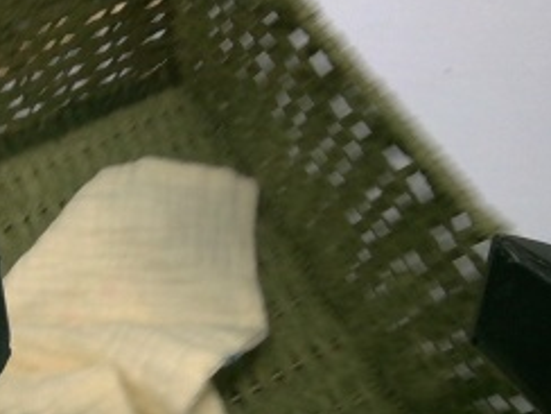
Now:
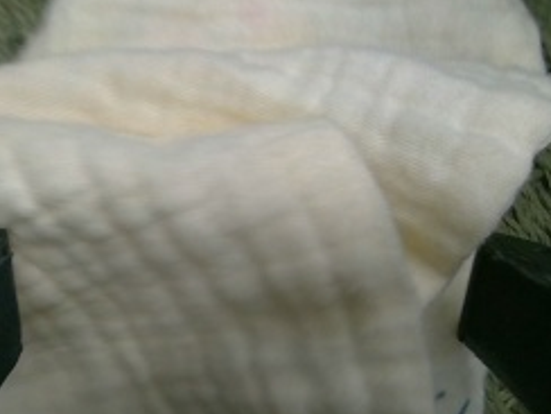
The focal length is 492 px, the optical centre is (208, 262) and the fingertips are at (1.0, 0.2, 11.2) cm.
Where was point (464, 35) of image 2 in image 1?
[223, 298]
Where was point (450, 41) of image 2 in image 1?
[217, 301]
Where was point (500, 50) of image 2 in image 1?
[245, 306]
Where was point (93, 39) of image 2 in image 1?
[18, 309]
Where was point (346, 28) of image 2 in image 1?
[160, 296]
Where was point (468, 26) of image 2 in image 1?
[225, 294]
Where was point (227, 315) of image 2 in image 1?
out of view
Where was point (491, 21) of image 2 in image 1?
[235, 293]
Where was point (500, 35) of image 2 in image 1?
[240, 299]
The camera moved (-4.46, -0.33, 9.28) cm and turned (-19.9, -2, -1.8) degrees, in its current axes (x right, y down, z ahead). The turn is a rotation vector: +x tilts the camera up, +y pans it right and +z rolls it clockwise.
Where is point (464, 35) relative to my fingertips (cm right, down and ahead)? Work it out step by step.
Same point in image 1: (223, 298)
Lens distortion: small
With the camera's turn undone = (223, 298) rotated by (19.9, 2, 1.8) degrees = (243, 124)
Disparity in x = 243 - 464 = -221 px
Pixels from centre = 243 - 208 = 35 px
Depth = (focal length * move right - pixels from centre * move ahead) / disparity = (492 * (-4.46) - 35 * 9.28) / (-221) = (-2194.32 - 324.8) / (-221) = -2519.12 / (-221) = 11.4 cm
Right of the camera = (x - centre x) * depth / focal length = (464 - 208) * 11.4 / 492 = 5.9 cm
Down from the camera = (y - centre y) * depth / focal length = (35 - 262) * 11.4 / 492 = -5.3 cm
Offset = (right, down, depth) - fingertips = (5.9, -5.3, 11.4) - (1.0, 0.2, 11.2) = (4.9, -5.5, 0.2) cm
Between the fingers? no
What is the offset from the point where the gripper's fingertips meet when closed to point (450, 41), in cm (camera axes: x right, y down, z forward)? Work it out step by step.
Same point in image 1: (217, 301)
Lens distortion: small
With the camera's turn undone = (217, 301) rotated by (19.9, 2, 1.8) degrees = (236, 127)
Disparity in x = 236 - 450 = -214 px
Pixels from centre = 236 - 208 = 28 px
Depth = (focal length * move right - pixels from centre * move ahead) / disparity = (492 * (-4.46) - 28 * 9.28) / (-214) = (-2194.32 - 259.84) / (-214) = -2454.16 / (-214) = 11.5 cm
Right of the camera = (x - centre x) * depth / focal length = (450 - 208) * 11.5 / 492 = 5.7 cm
Down from the camera = (y - centre y) * depth / focal length = (41 - 262) * 11.5 / 492 = -5.2 cm
Offset = (right, down, depth) - fingertips = (5.7, -5.2, 11.5) - (1.0, 0.2, 11.2) = (4.7, -5.4, 0.3) cm
Between the fingers? no
